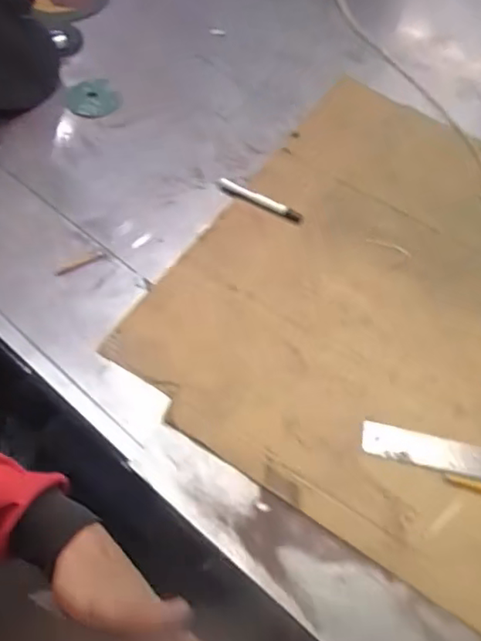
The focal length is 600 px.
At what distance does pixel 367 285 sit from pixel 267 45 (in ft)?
1.765

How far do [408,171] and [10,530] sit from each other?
809mm

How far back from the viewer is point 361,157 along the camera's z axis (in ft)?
3.263

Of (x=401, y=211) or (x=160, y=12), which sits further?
(x=160, y=12)

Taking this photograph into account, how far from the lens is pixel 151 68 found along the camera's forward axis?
1.155 meters

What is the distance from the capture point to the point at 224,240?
2.914 feet

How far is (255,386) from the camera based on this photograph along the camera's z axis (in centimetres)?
77.1

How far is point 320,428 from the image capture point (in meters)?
0.745

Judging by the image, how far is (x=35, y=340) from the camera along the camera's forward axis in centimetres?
78.8

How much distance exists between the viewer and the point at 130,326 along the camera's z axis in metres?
0.809

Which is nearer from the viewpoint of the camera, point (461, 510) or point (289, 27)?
point (461, 510)

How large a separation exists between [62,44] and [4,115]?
21.6 cm

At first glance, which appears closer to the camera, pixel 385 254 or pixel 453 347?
pixel 453 347

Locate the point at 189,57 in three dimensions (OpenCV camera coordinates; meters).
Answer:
(-0.098, -0.505, 1.134)

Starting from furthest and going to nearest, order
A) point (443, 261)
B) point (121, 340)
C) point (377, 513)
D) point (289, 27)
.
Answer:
point (289, 27), point (443, 261), point (121, 340), point (377, 513)

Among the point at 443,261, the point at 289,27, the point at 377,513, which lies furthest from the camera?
the point at 289,27

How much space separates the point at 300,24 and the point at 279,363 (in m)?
0.706

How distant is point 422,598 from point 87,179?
2.439 ft

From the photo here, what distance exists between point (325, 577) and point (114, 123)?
75.9 cm

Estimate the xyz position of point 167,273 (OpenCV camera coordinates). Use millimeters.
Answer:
(-104, -68, 855)

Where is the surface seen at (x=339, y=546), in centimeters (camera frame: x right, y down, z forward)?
(10.9, 25.0, 68.4)

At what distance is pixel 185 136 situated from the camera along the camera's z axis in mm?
1010

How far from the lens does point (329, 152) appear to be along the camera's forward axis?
996mm
